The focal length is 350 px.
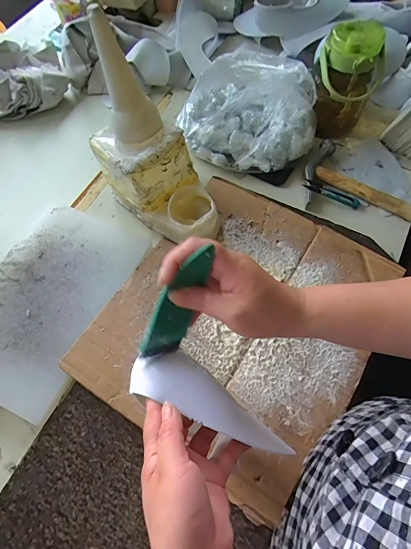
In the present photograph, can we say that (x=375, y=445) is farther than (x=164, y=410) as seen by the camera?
No

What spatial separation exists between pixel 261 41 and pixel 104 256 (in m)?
0.596

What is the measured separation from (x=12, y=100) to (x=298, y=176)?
0.564m

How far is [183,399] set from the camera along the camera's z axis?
325 millimetres

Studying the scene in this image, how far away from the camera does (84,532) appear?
0.401m

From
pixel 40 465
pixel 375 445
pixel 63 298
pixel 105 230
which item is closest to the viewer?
pixel 375 445

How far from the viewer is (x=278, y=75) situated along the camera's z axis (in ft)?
1.811

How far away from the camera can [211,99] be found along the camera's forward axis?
0.622 meters

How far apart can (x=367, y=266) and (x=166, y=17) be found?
31.46 inches

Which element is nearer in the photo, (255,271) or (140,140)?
(255,271)

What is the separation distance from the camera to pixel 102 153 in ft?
1.641

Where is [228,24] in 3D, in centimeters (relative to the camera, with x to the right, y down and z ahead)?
(5.4, -57.9, 81.1)

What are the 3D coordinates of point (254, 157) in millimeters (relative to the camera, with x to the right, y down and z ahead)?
(86, -204, 612)

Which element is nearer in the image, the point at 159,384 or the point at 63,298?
the point at 159,384

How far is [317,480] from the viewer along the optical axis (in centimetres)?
30.9

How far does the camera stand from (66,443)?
43.9cm

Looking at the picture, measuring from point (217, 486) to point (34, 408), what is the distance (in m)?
0.272

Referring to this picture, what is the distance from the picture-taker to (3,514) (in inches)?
16.04

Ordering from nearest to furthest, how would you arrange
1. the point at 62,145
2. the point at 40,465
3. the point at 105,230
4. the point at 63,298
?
the point at 40,465
the point at 63,298
the point at 105,230
the point at 62,145

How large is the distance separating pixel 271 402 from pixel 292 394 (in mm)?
29

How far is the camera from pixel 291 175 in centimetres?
62.3

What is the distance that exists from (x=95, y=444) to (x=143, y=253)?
27.1 cm

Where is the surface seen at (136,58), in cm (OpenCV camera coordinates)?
(-13.6, -42.5, 68.9)
